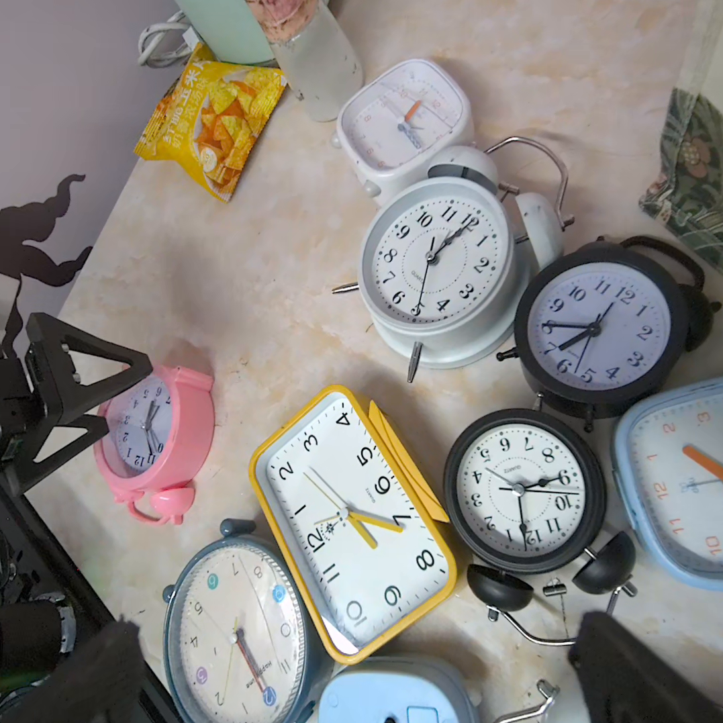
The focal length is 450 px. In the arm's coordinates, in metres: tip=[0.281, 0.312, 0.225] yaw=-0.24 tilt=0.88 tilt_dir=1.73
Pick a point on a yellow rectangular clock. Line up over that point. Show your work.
Yellow rectangular clock: at (350, 505)
Going straight down, the gripper lands at: (497, 588)
Offset right in the picture: about -0.092 m
Offset up in the picture: about 0.044 m
Picture right, in the arm's axes = (cos(yaw), sin(yaw)) = (cos(-0.24), sin(-0.24)) = (0.971, -0.238)
Picture up, in the arm's axes = (-sin(yaw), cos(yaw)) = (0.238, 0.971)
Move = offset right * picture right + offset up * picture up = -0.092 * (0.971, -0.238) + 0.044 * (0.238, 0.971) = (-0.079, 0.065) m
Target = tip + move = (0.281, 0.312) + (-0.079, 0.065) = (0.202, 0.377) m
Length of the move = sqrt((-0.079)^2 + 0.065^2) = 0.102 m
Lined up to begin with (within 0.02 m)? 0.102 >= 0.02, so no
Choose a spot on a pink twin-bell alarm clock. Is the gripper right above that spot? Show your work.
Pink twin-bell alarm clock: at (154, 451)
Going straight down, the gripper lands at: (497, 588)
Offset right in the picture: about -0.281 m
Offset up in the picture: about 0.092 m
Picture right, in the arm's axes = (cos(yaw), sin(yaw)) = (cos(-0.24), sin(-0.24)) = (0.971, -0.238)
Picture up, in the arm's axes = (-sin(yaw), cos(yaw)) = (0.238, 0.971)
Move = offset right * picture right + offset up * picture up = -0.281 * (0.971, -0.238) + 0.092 * (0.238, 0.971) = (-0.251, 0.156) m
Target = tip + move = (0.281, 0.312) + (-0.251, 0.156) = (0.030, 0.468) m
Length of the move = sqrt((-0.251)^2 + 0.156^2) = 0.296 m
Lined up (within 0.02 m)? 0.296 >= 0.02, so no
